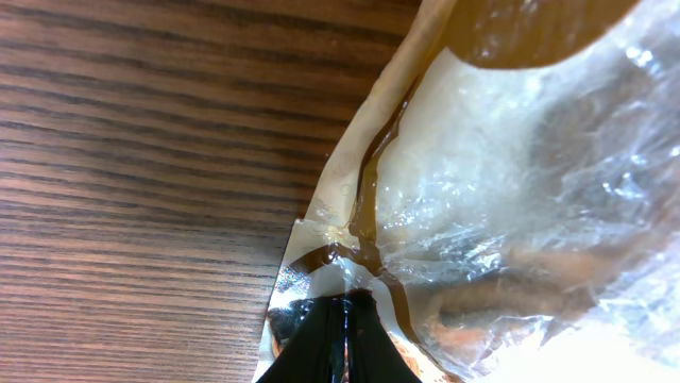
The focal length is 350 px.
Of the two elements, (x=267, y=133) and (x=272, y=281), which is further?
(x=272, y=281)

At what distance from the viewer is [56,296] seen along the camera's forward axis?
3.62 inches

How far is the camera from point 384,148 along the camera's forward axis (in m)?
0.071

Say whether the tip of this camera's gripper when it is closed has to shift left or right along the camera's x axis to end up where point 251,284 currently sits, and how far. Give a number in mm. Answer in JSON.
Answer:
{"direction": "left", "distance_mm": 23}

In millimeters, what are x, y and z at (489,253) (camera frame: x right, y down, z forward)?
(37, 15, 85)

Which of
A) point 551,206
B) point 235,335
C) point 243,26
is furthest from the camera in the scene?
point 235,335

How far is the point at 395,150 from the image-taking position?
7.1 cm

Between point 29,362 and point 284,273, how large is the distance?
9.1cm

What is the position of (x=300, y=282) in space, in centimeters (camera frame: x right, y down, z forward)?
(-1.1, 2.3, 8.9)

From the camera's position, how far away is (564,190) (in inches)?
3.00

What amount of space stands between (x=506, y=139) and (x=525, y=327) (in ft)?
0.197

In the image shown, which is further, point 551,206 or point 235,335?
point 235,335

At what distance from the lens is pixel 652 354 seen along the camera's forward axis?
0.105 metres

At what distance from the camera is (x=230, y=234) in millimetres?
82

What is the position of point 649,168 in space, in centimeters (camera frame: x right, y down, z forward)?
(6.7, -0.5, 7.4)

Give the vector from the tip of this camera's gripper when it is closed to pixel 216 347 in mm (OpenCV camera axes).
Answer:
(-37, 13, 9)

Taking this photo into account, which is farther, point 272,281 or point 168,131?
point 272,281

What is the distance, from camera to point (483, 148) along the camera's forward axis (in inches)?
2.78

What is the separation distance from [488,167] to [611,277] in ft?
0.169

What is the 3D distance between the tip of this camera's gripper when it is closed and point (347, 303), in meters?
0.008

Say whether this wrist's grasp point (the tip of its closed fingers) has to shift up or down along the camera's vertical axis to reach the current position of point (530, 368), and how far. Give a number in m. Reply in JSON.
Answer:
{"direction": "down", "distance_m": 0.023}

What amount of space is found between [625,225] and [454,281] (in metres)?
0.042

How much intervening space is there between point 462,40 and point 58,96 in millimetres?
75

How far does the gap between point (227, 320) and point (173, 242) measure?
0.030 metres

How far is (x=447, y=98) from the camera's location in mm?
66

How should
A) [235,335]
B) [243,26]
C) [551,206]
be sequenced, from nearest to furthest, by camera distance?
[243,26], [551,206], [235,335]

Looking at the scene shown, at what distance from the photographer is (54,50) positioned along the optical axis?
2.35 inches
